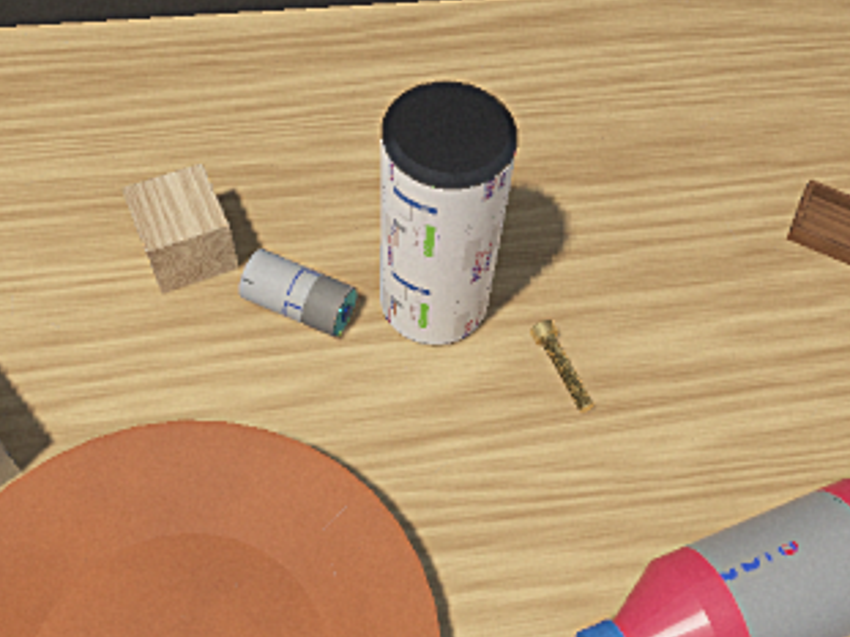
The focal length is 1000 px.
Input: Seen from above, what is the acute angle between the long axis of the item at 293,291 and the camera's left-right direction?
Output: roughly 25 degrees
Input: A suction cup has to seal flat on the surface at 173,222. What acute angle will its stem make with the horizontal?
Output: roughly 90 degrees
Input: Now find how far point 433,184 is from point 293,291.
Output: roughly 123 mm
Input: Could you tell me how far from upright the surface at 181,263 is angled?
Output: roughly 0 degrees
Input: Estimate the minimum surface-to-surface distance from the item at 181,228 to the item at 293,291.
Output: roughly 12 mm
